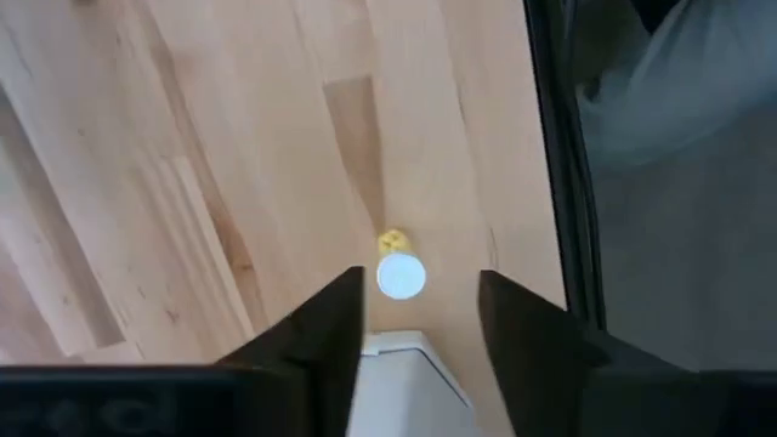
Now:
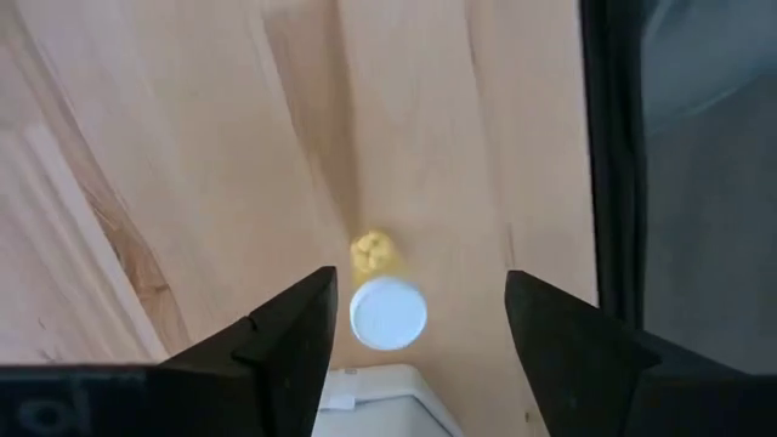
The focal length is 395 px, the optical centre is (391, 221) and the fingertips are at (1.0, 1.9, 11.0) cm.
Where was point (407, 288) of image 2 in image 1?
[416, 264]
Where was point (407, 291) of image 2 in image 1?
[416, 266]
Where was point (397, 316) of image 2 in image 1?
[407, 275]
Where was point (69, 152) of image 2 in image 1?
[198, 173]
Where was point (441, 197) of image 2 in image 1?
[441, 205]
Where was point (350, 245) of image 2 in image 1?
[377, 238]
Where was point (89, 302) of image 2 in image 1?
[199, 275]
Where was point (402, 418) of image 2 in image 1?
[411, 364]
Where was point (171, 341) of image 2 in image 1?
[251, 306]
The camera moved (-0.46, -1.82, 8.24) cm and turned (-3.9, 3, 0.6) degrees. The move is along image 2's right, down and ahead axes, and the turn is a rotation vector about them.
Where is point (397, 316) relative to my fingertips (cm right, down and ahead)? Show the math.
In image 1: (407, 275)
Lens distortion: small
Without the rotation = (407, 275) rotated by (3.9, -3, -0.6) degrees = (387, 248)
Parallax in y = 248 - 316 = -68 px
Pixels from centre = 248 - 221 = 27 px
Depth = (focal length * move down - pixels from centre * move ahead) / parallax = (395 * (-1.82) - 27 * 8.24) / (-68) = (-718.9 - 222.48) / (-68) = -941.38 / (-68) = 13.8 cm
Right of the camera = (x - centre x) * depth / focal length = (397 - 391) * 13.8 / 395 = 0.2 cm
Down from the camera = (y - centre y) * depth / focal length = (316 - 221) * 13.8 / 395 = 3.3 cm
Offset = (right, down, depth) - fingertips = (0.2, 3.3, 13.8) - (1.0, 1.9, 11.0) = (-0.8, 1.4, 2.8) cm
Between the fingers? no
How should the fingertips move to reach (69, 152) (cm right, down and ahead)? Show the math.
In image 1: (198, 173)
Lens distortion: small
Without the rotation = (198, 173) rotated by (3.9, -3, -0.6) degrees = (169, 146)
Parallax in x = 169 - 69 = 100 px
Pixels from centre = 169 - 391 = -222 px
Depth = (focal length * move right - pixels from centre * move ahead) / parallax = (395 * (-0.46) - (-222) * 8.24) / 100 = (-181.7 - (-1829.28)) / 100 = 1647.58 / 100 = 16.5 cm
Right of the camera ≈ -13.6 cm
Down from the camera ≈ -2.9 cm
Offset = (right, down, depth) - fingertips = (-13.6, -2.9, 16.5) - (1.0, 1.9, 11.0) = (-14.6, -4.8, 5.5) cm
Between the fingers? no
